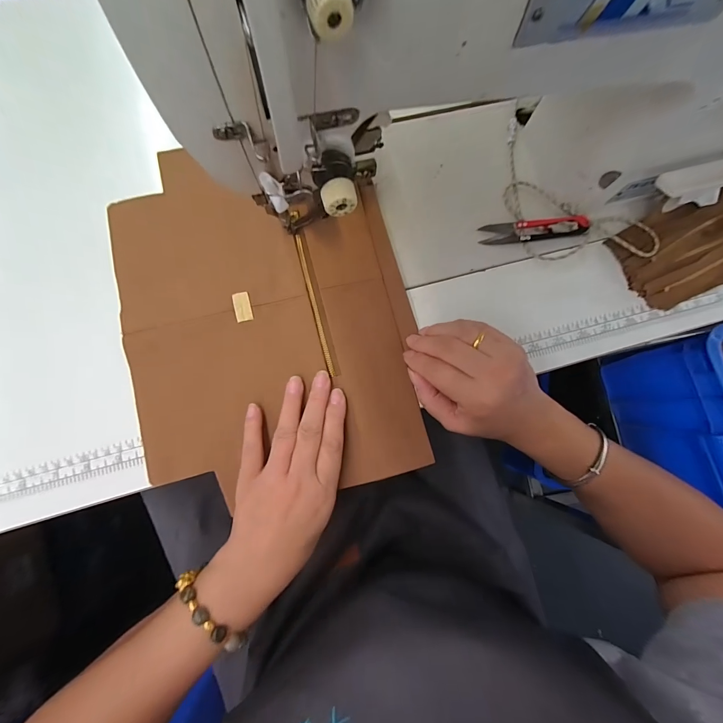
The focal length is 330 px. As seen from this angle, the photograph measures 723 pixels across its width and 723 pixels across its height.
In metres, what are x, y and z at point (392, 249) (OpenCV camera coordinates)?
(0.030, -0.110, 0.323)

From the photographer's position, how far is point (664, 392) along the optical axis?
0.471 m

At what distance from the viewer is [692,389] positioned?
16.85 inches

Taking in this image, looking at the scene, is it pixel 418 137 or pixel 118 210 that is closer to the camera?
pixel 118 210

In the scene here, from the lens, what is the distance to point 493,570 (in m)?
0.381

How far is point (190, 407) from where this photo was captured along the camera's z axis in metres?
0.286

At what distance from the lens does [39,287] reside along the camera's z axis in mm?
374

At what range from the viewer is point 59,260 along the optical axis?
1.268ft

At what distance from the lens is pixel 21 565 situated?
2.042 feet

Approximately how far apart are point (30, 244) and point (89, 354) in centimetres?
13.6

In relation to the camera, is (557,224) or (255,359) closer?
(255,359)

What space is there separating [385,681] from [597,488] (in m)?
0.224

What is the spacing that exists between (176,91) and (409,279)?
0.722 feet

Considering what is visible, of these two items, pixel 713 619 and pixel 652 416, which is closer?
pixel 713 619

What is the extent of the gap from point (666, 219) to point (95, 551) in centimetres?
116.7

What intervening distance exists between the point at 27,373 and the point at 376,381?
0.397m

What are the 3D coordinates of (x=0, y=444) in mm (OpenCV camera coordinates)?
(-388, 89, 355)

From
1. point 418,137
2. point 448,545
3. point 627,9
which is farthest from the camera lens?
point 448,545

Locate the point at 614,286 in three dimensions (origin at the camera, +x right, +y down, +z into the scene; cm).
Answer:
(24.9, -7.4, 32.5)

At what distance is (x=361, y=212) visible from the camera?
12.61 inches

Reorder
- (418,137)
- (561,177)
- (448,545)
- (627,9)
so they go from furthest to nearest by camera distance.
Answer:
(448,545) > (418,137) > (561,177) > (627,9)

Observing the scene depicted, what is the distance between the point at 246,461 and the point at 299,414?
2.19 inches

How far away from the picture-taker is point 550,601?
2.742 feet
